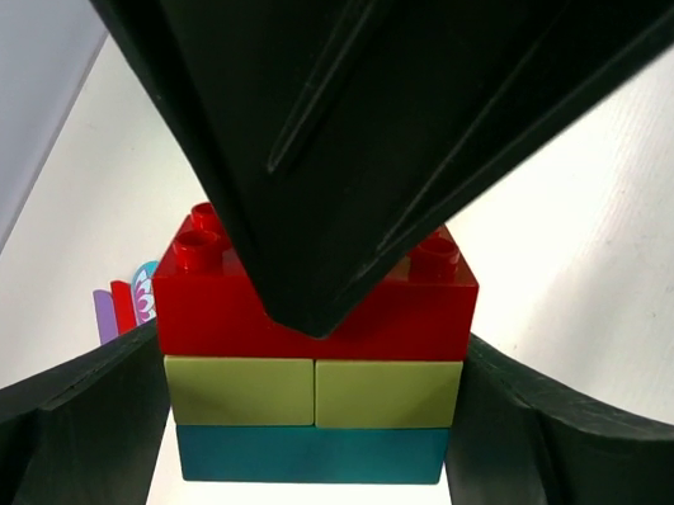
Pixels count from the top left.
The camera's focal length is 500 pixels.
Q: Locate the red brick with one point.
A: (x=427, y=308)
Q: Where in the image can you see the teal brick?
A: (x=311, y=453)
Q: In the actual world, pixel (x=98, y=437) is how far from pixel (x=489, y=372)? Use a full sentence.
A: The distance from pixel (x=98, y=437) to pixel (x=489, y=372) is 7.8 centimetres.
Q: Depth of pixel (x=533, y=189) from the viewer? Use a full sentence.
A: Along the camera's viewing axis, pixel (x=533, y=189) is 32.1 centimetres out.
